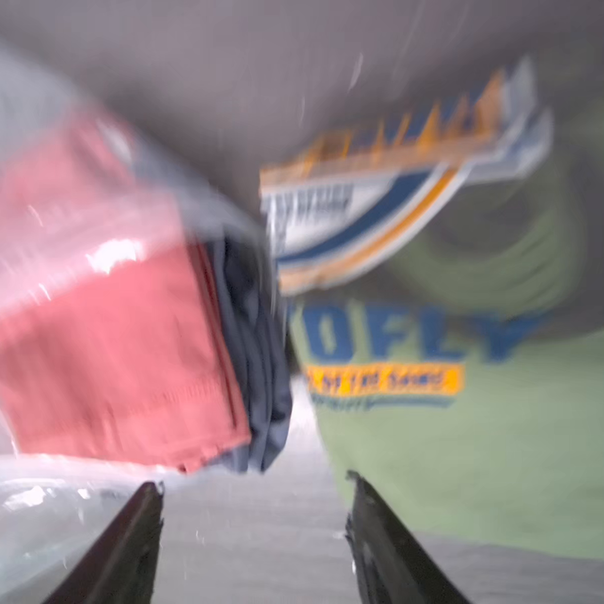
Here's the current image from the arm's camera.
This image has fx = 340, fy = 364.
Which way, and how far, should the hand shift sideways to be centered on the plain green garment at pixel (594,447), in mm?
Approximately 119 mm to the right.
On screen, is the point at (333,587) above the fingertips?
No.
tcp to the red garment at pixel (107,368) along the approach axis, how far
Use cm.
8.1 cm more.
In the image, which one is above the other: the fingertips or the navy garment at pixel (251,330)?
The navy garment at pixel (251,330) appears above the fingertips in the image.
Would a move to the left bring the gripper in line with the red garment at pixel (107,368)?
yes
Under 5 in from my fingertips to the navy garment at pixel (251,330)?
yes
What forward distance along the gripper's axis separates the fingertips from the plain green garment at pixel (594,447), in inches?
Approx. 1.1 in.
